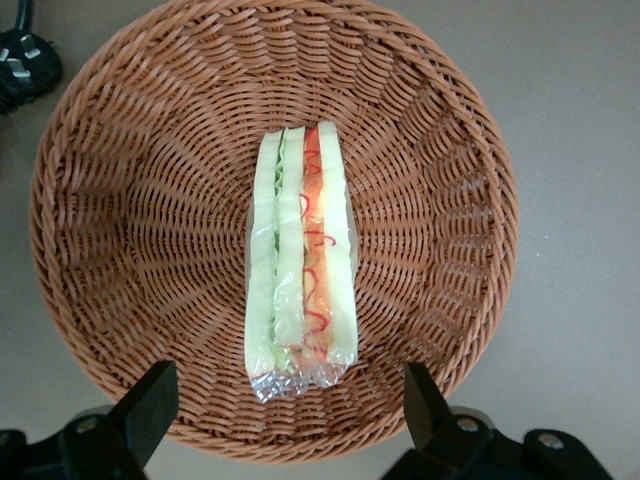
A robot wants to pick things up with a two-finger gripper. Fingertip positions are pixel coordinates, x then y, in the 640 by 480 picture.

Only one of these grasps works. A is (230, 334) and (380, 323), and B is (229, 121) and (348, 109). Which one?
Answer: A

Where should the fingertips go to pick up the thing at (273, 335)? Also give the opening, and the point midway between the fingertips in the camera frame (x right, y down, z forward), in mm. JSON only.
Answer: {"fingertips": [[233, 326], [373, 288]], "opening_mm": 72, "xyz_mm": [-10, 31, 190]}

